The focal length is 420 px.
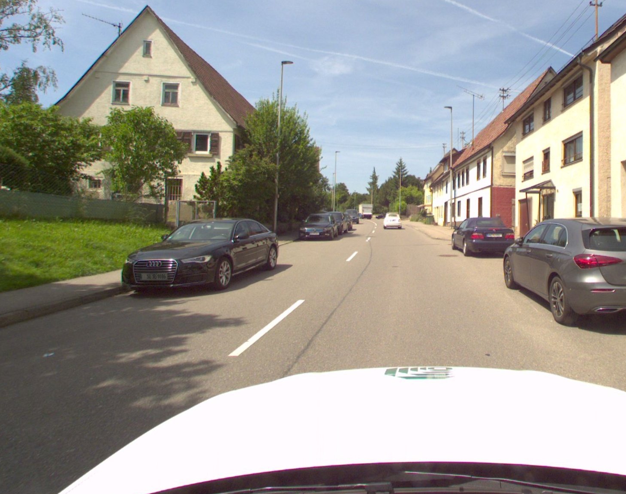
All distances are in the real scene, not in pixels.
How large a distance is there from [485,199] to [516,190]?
2401 mm

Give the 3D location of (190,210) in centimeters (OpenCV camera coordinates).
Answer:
(-601, -197, 2373)

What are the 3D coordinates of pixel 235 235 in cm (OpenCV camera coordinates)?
(-162, -28, 1011)

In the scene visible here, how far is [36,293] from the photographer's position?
8929 mm

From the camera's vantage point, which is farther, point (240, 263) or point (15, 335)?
point (240, 263)

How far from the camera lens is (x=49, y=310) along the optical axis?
26.2 feet

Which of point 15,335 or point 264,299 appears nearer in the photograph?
point 15,335

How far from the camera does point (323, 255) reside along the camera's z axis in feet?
50.0

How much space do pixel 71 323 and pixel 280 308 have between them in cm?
284

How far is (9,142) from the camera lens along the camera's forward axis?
17.5 meters

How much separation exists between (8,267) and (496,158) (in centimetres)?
2130

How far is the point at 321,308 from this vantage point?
6.91 m

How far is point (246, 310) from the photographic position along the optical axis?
712 cm

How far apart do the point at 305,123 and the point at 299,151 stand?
363 cm

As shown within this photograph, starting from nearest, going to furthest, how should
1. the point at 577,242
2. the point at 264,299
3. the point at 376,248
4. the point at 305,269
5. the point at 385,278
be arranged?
the point at 577,242 < the point at 264,299 < the point at 385,278 < the point at 305,269 < the point at 376,248

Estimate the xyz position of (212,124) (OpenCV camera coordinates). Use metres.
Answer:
(-5.01, -6.48, 23.46)

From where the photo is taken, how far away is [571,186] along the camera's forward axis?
1412 centimetres

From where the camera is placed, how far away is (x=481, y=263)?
1150cm

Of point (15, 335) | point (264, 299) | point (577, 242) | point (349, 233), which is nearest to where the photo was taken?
point (577, 242)

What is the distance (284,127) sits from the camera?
2609cm

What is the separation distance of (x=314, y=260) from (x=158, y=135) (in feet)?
24.6

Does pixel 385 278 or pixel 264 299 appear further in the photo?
pixel 385 278

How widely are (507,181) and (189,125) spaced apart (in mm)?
17818
